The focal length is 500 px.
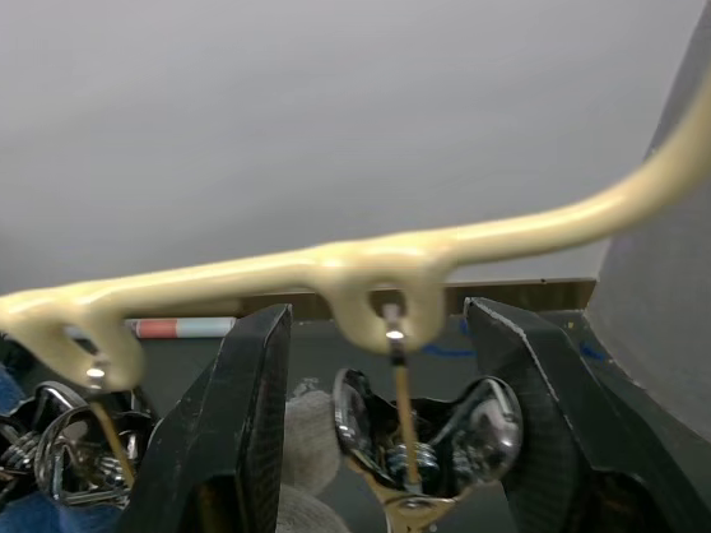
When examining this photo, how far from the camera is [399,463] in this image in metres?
0.08

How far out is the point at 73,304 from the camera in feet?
0.28

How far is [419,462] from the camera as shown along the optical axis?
0.265 feet

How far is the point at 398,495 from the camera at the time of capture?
0.262 ft

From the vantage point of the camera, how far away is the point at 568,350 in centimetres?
7.7

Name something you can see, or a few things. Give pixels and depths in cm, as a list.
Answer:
- metal clip (417, 440): 8.2 cm

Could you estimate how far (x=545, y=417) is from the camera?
0.228ft

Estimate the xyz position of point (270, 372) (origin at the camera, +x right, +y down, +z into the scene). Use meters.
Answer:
(-0.013, 0.016, 0.076)

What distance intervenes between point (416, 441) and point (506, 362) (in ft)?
0.07

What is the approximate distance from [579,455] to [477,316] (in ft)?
0.11

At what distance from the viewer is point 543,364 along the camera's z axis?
0.243ft

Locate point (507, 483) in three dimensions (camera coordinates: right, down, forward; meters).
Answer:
(0.024, 0.035, 0.080)

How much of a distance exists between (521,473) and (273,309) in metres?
0.05

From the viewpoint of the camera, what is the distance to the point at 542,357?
0.07m
